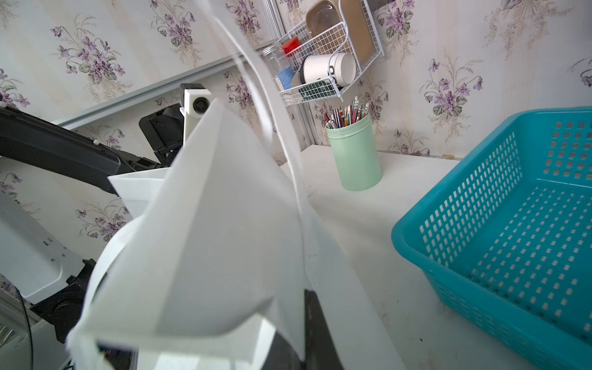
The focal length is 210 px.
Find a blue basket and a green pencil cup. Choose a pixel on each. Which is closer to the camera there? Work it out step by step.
Blue basket: pixel (496, 234), depth ~ 30.0 cm
Green pencil cup: pixel (352, 141), depth ~ 45.3 cm
Depths: 30.0 < 45.3
Closer: blue basket
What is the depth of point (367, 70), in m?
0.60
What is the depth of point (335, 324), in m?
0.10
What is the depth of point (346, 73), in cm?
47.3
